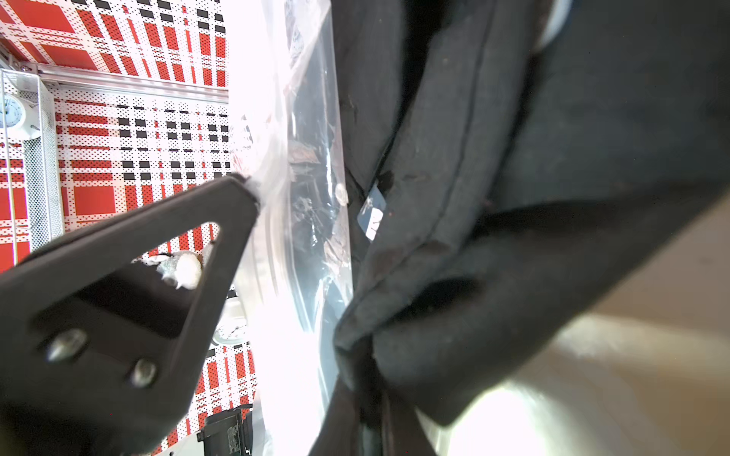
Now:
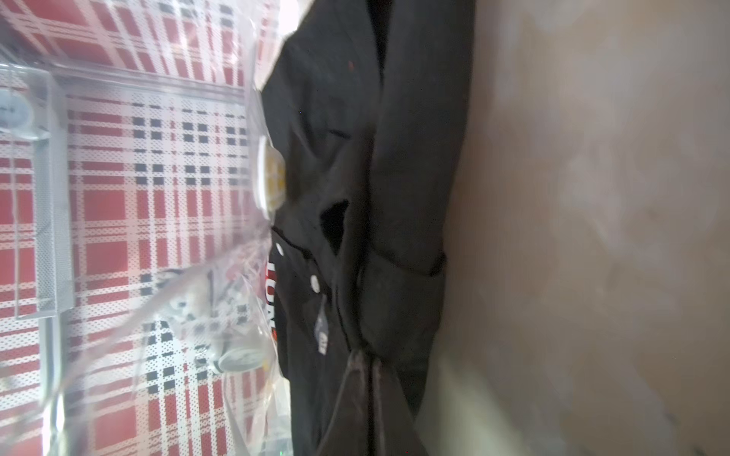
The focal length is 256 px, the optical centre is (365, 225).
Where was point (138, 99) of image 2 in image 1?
[123, 101]
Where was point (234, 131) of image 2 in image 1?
[216, 128]
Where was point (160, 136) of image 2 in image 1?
[145, 134]
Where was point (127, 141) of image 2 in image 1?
[113, 140]
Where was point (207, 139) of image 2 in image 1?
[190, 136]
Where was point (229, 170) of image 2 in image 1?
[213, 164]
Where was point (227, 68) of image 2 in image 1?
[207, 69]
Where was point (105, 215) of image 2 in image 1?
[95, 209]
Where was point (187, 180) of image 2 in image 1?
[173, 175]
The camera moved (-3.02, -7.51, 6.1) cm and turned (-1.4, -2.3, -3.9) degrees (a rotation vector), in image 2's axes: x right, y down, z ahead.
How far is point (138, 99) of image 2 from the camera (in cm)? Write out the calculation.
In image 1: (123, 101)
Lens distortion: small, but non-square pixels can throw off triangulation
Estimated depth ~ 63.8 cm
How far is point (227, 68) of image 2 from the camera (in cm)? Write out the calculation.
In image 1: (207, 69)
Lens distortion: small, but non-square pixels can throw off triangulation
Estimated depth ~ 66.2 cm
